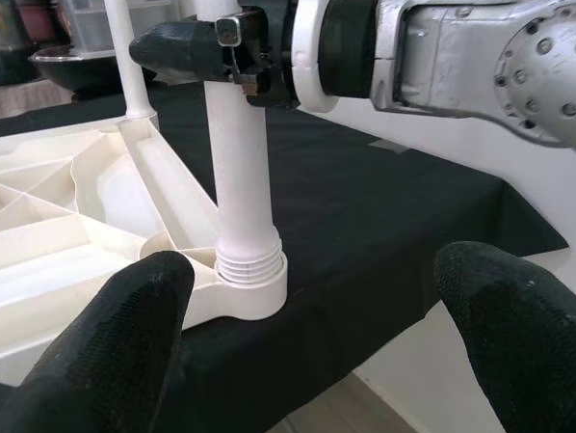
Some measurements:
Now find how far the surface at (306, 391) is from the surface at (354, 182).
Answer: Roughly 26.6 cm.
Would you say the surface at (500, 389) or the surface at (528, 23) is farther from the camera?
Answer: I'd go with the surface at (528, 23).
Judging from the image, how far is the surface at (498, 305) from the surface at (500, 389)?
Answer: approx 1.6 cm
